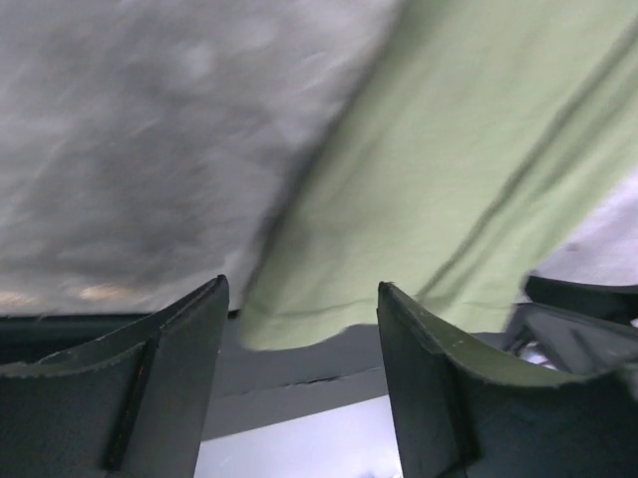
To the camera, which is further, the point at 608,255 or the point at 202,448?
the point at 608,255

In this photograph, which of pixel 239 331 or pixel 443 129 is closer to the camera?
pixel 443 129

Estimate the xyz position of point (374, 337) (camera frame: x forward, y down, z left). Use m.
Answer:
(0.268, 0.066, -0.039)

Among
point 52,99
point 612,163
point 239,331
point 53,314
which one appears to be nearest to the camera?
point 52,99

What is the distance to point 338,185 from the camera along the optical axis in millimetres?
161

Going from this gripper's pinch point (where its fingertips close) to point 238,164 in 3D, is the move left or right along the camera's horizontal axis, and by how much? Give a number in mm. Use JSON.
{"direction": "left", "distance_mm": 21}

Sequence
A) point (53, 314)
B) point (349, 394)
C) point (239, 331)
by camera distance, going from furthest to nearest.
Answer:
point (349, 394) → point (239, 331) → point (53, 314)

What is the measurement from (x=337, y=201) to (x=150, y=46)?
0.301 feet

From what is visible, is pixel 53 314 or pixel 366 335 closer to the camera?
pixel 53 314

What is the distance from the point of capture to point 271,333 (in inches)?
7.28

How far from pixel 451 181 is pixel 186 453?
0.161 metres

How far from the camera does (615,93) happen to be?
205 millimetres

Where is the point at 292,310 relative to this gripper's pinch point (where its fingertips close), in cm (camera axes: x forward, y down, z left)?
(3.5, 1.5, 0.6)

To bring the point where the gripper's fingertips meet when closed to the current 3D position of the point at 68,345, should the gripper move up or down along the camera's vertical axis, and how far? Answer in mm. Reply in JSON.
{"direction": "down", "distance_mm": 23}

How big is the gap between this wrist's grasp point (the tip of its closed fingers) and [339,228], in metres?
0.041

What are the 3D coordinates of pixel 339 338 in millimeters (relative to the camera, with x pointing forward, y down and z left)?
(245, 61, -14)

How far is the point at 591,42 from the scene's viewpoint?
17.0 cm

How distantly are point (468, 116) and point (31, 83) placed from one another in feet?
0.503

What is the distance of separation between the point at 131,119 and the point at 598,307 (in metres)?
0.362

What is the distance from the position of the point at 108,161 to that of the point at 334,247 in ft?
0.341

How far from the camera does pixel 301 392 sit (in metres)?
0.270

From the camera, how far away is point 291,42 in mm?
113

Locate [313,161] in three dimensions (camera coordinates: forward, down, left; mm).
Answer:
(147, -30, 2)

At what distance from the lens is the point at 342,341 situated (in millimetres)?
250

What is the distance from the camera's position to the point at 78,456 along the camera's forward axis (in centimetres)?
6.3

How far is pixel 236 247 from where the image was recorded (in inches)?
6.26

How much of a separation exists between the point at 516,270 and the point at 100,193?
0.909 feet
